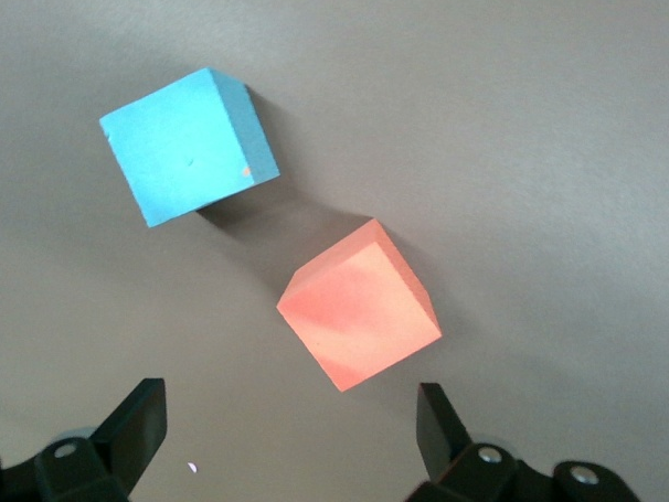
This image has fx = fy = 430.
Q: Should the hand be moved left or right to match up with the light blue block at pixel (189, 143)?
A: left
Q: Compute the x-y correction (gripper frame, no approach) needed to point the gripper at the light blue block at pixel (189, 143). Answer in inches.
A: left by 2.0 in, up by 4.1 in
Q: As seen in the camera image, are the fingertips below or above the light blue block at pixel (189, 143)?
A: below
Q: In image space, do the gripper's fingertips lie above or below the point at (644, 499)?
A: above
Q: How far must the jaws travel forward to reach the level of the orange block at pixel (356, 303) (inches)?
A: ~1.9 in
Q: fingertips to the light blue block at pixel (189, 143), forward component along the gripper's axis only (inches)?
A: ~1.9 in
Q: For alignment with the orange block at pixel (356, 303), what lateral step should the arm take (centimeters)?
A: right by 2.8 cm
